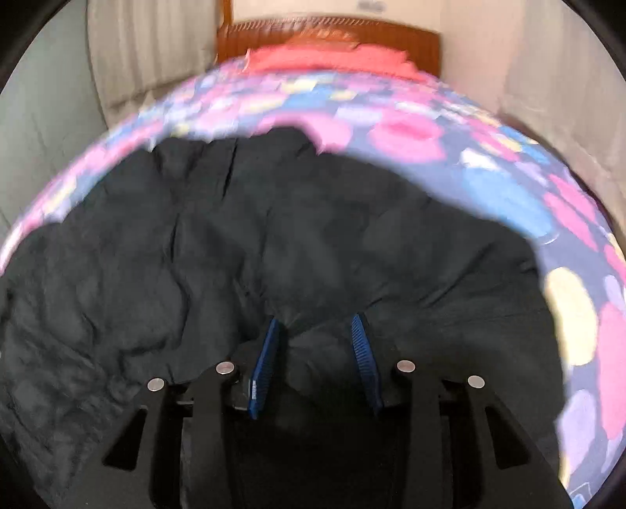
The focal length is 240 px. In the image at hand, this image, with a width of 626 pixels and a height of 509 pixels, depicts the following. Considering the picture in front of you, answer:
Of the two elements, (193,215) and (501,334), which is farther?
(193,215)

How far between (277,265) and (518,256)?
181 mm

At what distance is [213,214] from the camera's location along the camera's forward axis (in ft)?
0.59

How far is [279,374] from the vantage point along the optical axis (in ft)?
0.35

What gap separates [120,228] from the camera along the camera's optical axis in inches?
6.55

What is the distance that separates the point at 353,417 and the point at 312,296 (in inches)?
2.84

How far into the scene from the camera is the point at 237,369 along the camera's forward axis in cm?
7.4

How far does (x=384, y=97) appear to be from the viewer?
478mm

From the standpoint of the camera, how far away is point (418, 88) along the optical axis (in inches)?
26.20

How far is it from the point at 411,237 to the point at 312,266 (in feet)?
0.24

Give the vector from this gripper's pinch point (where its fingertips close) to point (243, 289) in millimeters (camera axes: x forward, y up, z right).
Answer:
(15, 20, -47)

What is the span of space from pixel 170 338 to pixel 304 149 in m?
0.20

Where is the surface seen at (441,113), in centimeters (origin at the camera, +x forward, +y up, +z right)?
(44.0, 36.0, 30.2)

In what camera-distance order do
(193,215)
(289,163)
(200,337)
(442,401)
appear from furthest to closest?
(289,163) → (193,215) → (200,337) → (442,401)

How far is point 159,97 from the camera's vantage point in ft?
4.19

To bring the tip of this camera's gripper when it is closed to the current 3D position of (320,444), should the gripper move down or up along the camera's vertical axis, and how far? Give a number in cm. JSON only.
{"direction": "down", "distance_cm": 4.4}

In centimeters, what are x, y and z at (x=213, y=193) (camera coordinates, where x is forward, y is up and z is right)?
(19.4, 6.1, -9.2)

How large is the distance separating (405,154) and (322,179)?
15.0cm

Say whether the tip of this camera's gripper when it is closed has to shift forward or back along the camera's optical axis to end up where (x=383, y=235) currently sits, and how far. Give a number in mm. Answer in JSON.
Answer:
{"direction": "forward", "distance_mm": 35}

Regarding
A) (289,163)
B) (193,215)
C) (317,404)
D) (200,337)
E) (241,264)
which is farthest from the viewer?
(289,163)

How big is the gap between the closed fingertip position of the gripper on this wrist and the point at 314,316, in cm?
0.7

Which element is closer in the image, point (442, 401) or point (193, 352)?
point (442, 401)

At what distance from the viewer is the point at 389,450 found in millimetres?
81

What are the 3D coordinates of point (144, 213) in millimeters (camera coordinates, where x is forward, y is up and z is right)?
(177, 45, -158)

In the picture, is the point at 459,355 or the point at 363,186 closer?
the point at 459,355

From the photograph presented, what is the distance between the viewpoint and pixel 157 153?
0.21 metres

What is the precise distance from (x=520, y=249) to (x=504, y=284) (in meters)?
0.04
